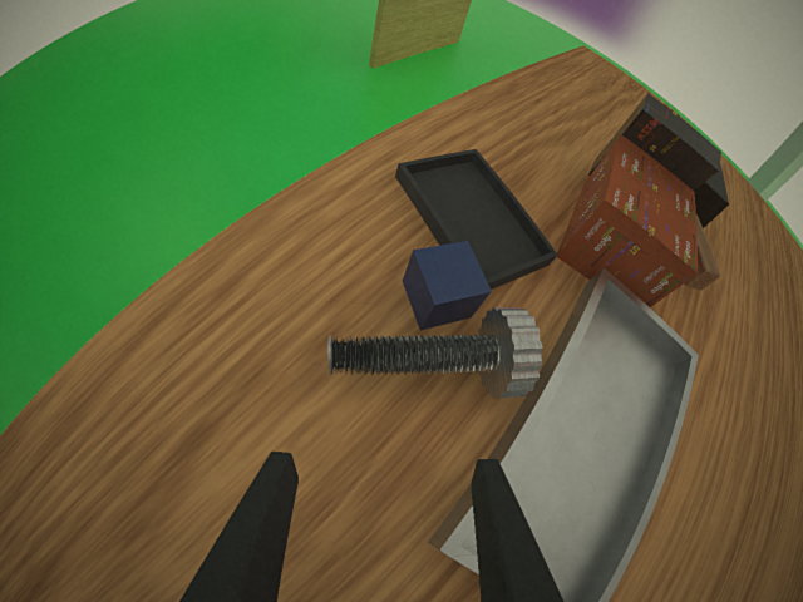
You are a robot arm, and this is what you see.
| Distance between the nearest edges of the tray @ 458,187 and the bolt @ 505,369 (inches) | 0.9 |
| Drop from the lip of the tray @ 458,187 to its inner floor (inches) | 0.4 |
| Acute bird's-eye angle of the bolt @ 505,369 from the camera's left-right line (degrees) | 4 |
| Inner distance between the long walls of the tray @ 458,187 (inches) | 2.5 |
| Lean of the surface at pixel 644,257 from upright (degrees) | 0 |
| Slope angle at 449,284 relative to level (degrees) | 0 |
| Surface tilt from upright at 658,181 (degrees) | 90 |
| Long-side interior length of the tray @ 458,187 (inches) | 4.0 |
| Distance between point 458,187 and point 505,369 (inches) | 6.0 |
